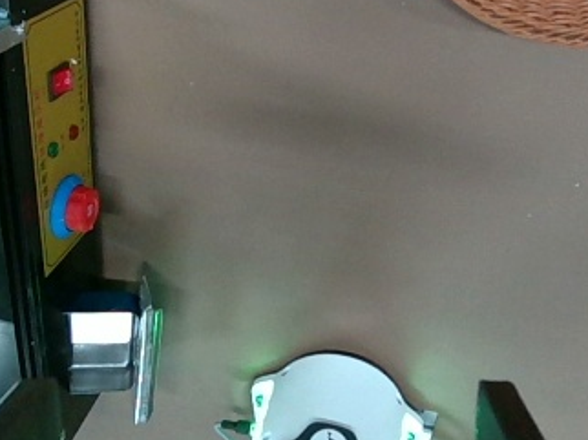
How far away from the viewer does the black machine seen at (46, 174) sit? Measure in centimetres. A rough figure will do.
Its depth is about 60 cm.
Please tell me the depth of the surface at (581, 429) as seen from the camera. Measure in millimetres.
Looks like 740 mm.
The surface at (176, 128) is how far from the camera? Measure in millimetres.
The depth is 656 mm.
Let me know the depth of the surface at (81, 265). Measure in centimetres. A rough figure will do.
70 cm from the camera.
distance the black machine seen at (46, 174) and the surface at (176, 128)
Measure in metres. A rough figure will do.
roughly 0.12 m
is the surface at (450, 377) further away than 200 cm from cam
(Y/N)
N
